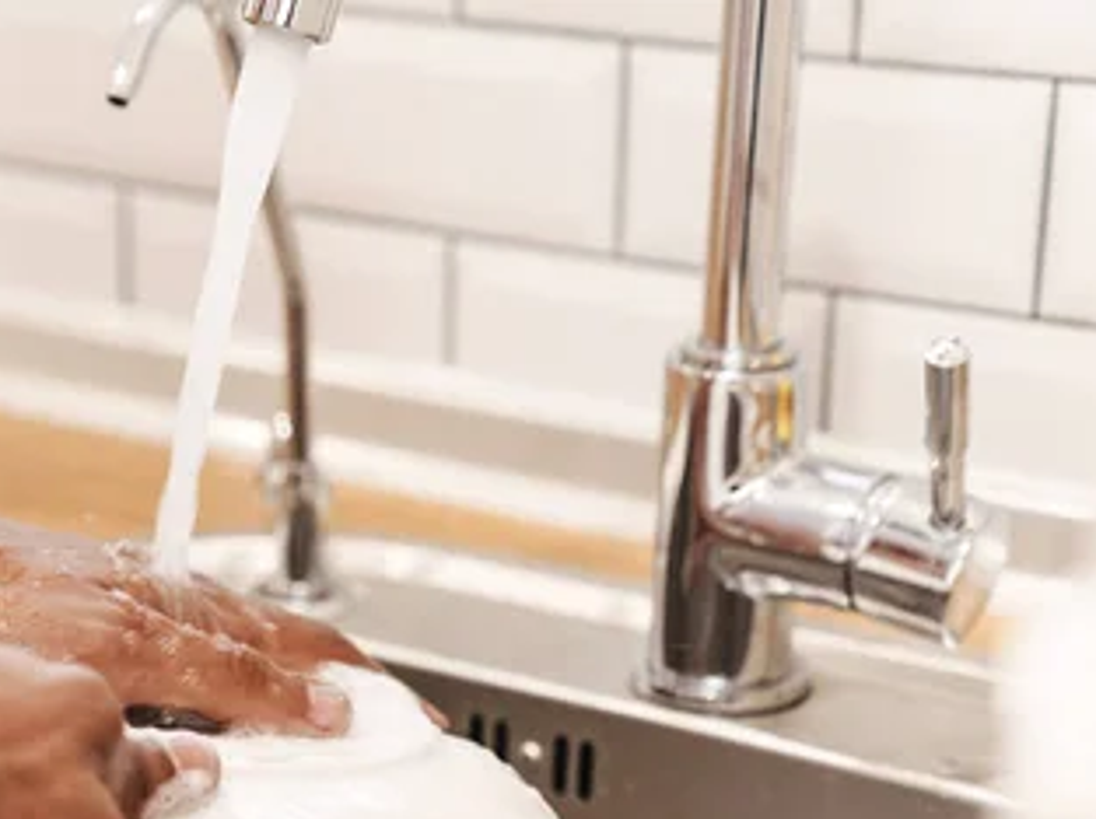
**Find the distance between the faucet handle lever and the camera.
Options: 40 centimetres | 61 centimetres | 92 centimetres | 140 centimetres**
140 centimetres

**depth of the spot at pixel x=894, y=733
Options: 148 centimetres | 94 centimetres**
148 centimetres

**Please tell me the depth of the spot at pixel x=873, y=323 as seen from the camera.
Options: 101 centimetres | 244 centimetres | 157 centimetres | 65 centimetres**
157 centimetres

